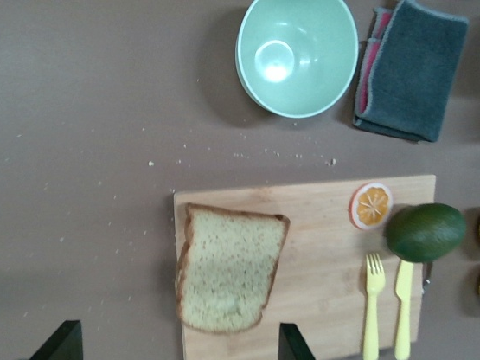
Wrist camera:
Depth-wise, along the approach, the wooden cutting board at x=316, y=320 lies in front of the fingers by 0.249 m.
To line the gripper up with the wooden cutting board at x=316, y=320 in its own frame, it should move 0.156 m to the right and 0.112 m down.
